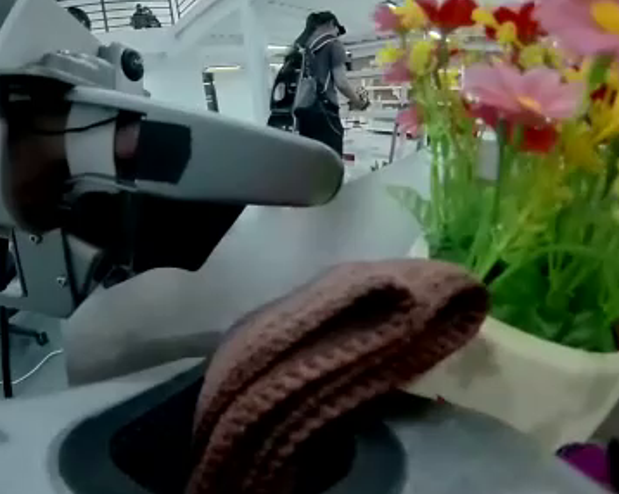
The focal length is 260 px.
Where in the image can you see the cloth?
(327,348)

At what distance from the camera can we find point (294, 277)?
0.230 meters

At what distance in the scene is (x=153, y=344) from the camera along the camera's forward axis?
158 millimetres

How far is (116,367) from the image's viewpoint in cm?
13.8

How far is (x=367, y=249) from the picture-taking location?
269 millimetres

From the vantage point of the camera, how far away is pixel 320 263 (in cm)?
24.8

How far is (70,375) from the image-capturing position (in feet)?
0.402

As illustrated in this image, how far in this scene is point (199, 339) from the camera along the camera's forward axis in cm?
16.7

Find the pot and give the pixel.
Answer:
(543, 379)

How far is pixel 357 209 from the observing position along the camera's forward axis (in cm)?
35.2
